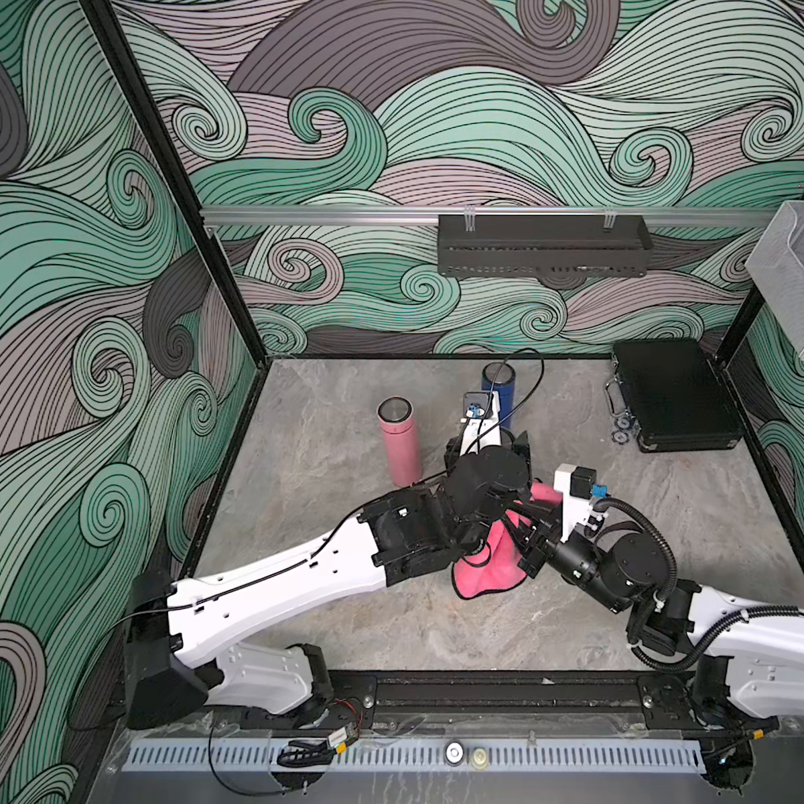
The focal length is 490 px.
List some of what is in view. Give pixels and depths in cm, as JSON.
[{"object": "metal rings on case", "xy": [617, 400], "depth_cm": 114.6}, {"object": "black base rail", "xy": [369, 699], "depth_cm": 74.4}, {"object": "white slotted cable duct", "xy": [595, 757], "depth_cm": 70.7}]
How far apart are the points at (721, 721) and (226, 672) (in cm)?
61.5
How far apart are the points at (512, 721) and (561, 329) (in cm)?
83.9
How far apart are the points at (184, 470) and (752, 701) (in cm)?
100.7
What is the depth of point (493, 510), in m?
0.488
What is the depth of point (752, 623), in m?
0.512
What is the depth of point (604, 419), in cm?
111.4
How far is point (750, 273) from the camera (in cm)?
99.3
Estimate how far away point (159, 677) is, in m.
0.375
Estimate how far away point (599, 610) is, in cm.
84.1
